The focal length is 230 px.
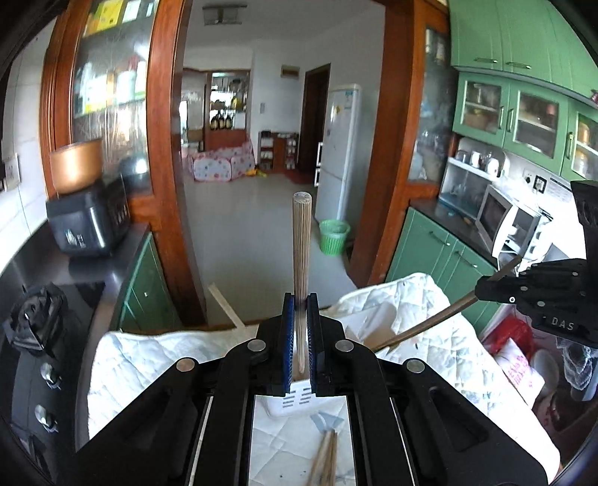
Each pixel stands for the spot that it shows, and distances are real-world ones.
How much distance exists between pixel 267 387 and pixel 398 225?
4.662ft

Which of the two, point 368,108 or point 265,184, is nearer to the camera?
point 368,108

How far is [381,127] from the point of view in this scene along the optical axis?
1.190 metres

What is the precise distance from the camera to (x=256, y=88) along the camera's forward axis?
348.6 centimetres

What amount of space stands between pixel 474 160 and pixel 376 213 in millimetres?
740

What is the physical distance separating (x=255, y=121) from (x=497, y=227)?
13.498 ft

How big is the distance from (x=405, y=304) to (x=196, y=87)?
5.006 metres

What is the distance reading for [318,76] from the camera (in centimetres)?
316.7

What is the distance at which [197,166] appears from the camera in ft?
11.339

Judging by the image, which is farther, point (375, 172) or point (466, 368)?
point (375, 172)

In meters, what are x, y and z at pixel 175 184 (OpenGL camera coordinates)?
(-0.502, 0.229, -0.798)

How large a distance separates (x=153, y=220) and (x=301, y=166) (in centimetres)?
376.1

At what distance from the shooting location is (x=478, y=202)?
1031mm

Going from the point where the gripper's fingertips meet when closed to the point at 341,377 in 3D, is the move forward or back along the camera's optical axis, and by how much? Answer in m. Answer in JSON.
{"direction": "back", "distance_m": 0.065}

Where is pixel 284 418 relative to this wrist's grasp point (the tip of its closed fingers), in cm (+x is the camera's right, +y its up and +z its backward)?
(-2.5, -22.6, -13.6)

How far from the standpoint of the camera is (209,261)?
6.025 ft

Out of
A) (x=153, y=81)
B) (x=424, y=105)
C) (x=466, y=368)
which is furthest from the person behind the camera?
(x=424, y=105)

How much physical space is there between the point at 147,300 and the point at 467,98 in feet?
6.041

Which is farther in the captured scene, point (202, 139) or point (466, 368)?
point (202, 139)

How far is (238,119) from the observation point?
407.5 centimetres

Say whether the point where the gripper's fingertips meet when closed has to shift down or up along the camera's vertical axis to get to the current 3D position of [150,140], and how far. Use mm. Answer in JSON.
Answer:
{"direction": "up", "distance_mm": 409}

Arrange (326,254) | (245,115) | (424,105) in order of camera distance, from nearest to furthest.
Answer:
(424,105) < (326,254) < (245,115)

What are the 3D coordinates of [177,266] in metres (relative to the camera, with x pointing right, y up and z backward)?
(-0.578, -0.116, -0.960)

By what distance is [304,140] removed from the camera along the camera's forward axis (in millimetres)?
4032

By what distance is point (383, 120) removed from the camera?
1.158 metres

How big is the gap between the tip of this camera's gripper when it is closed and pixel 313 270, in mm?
1749

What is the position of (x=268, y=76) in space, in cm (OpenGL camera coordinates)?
(-61.4, 304.3, -341.2)
